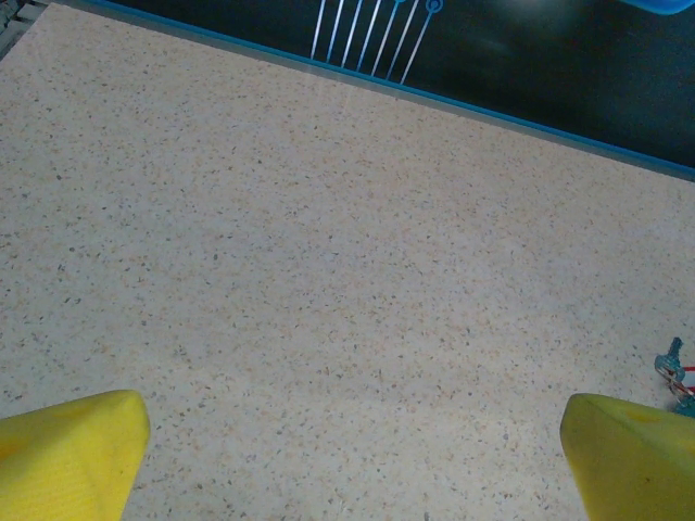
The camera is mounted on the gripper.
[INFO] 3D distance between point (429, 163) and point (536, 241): 0.133 metres
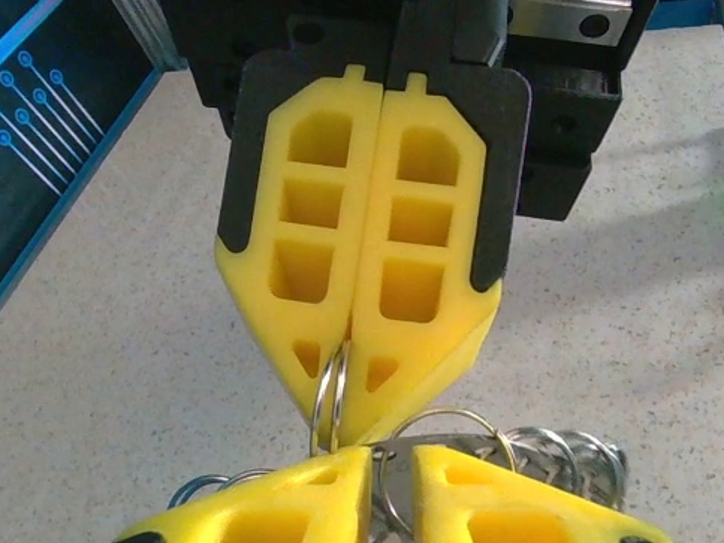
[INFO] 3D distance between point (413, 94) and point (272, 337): 0.049 metres
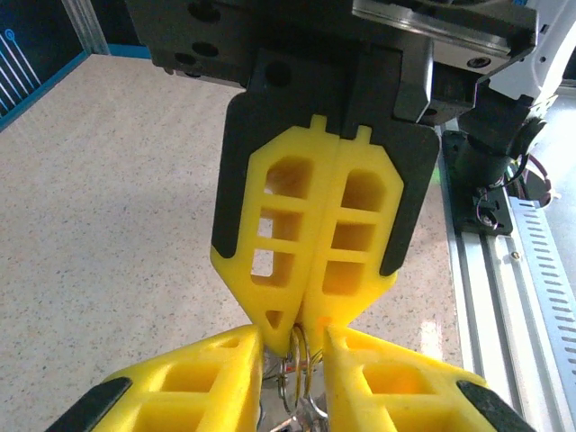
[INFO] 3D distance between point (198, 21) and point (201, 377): 0.078 metres
